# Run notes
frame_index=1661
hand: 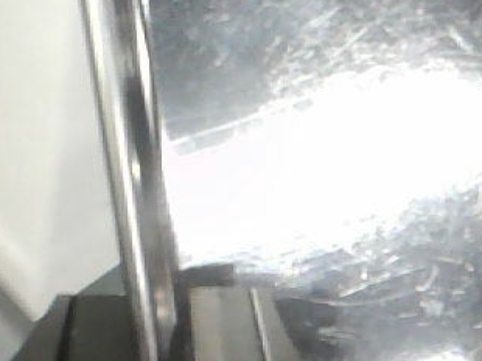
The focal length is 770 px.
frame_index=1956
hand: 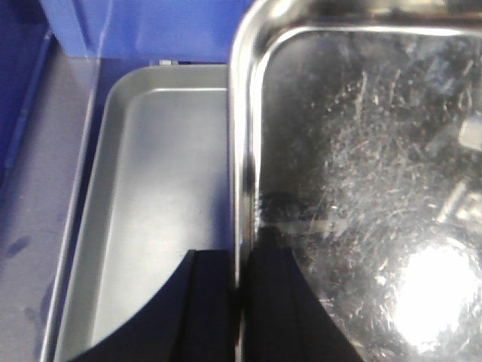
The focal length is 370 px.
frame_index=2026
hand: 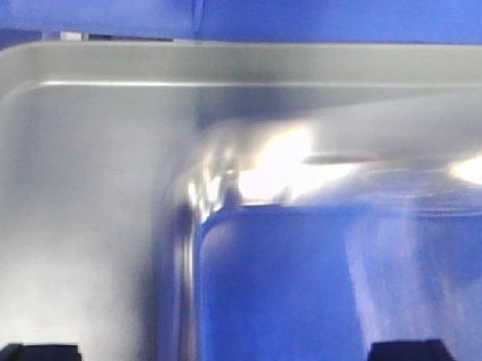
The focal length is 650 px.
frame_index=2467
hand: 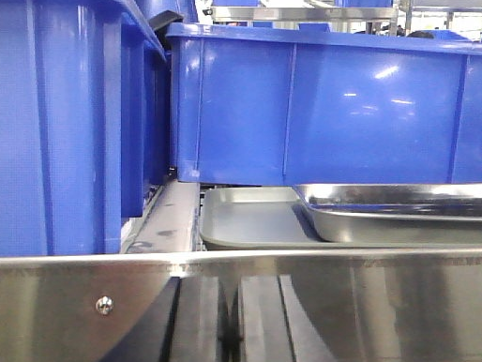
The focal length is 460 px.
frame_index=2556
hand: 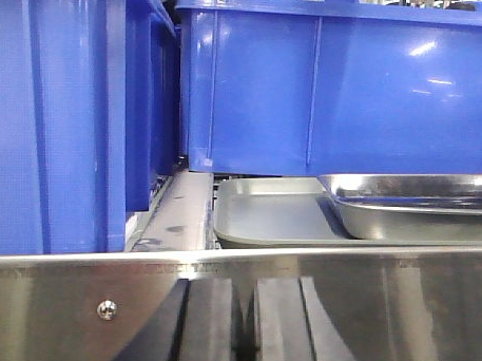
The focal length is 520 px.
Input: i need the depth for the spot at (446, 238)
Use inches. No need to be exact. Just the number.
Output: 13
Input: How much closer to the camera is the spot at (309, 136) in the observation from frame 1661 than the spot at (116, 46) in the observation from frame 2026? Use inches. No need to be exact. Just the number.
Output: 5
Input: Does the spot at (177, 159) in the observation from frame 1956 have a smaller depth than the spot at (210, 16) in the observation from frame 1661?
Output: Nope
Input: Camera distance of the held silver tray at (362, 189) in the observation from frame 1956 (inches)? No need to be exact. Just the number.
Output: 6
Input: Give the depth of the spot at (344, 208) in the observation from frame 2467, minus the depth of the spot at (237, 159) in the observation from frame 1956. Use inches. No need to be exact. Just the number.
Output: 14
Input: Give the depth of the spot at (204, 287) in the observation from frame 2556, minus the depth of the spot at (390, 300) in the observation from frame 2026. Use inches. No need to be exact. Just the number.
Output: -5
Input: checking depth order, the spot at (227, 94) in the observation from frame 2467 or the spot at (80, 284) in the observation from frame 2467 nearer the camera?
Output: spot at (80, 284) in the observation from frame 2467
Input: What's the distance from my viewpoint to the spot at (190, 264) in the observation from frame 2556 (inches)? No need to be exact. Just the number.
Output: 9
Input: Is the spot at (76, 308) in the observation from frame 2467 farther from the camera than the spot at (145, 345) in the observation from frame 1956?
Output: Yep
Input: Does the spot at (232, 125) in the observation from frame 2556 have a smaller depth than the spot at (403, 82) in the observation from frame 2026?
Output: Nope
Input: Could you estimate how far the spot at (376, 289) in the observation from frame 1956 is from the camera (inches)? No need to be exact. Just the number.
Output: 5
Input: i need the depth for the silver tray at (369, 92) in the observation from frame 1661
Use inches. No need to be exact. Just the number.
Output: 6
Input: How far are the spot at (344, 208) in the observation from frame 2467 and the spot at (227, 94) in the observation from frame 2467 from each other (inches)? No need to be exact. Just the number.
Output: 7
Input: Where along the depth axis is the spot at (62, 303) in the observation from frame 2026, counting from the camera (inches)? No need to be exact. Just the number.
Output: 9
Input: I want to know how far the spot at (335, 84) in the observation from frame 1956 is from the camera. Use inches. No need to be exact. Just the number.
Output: 6
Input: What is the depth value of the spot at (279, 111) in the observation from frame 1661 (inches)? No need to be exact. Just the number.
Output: 5
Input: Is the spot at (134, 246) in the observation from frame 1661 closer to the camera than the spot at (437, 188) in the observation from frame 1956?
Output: Yep
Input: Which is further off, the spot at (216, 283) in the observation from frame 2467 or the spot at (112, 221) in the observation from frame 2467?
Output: spot at (112, 221) in the observation from frame 2467
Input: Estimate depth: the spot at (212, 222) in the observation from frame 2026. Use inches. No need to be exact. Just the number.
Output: 9
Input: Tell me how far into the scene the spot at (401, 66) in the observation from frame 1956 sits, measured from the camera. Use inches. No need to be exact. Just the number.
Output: 6
